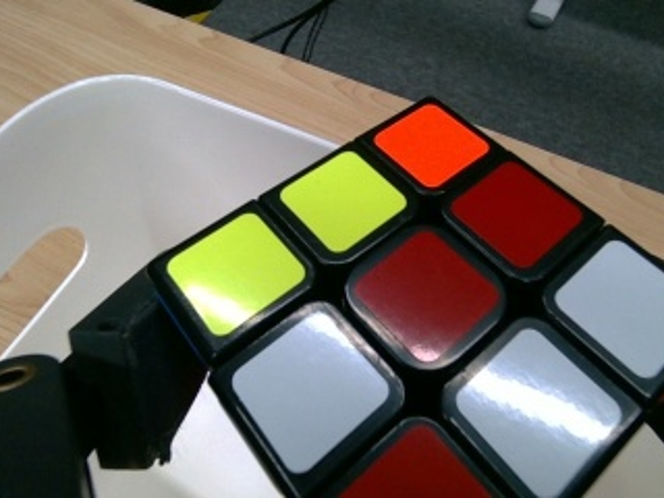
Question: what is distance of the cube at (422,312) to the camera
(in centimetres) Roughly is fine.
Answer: about 7 centimetres

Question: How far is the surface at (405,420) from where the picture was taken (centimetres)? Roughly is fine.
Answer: about 6 centimetres

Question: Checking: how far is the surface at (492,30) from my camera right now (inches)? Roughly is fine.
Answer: about 49 inches

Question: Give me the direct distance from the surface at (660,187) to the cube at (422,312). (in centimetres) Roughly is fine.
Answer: about 124 centimetres

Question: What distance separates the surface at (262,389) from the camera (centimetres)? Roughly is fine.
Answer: about 6 centimetres

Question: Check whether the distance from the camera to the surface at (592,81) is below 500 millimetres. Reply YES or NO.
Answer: NO

